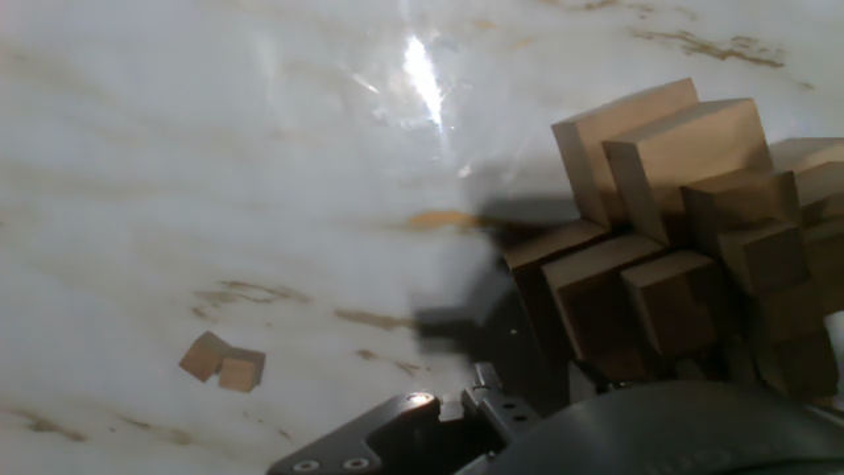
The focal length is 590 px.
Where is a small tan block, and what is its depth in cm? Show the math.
Pixel: (206, 354)
Endpoints: (192, 346), (220, 366)
Apparent size = √((220 - 192)² + (366 - 346)²) = 34 px
Real size ≈ 2.1 cm
Depth = focal length · real size / apparent size = 590 · 2.1 / 34 = 36.4 cm
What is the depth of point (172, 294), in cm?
37.2
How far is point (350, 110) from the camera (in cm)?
35.2
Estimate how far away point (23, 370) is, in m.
0.38
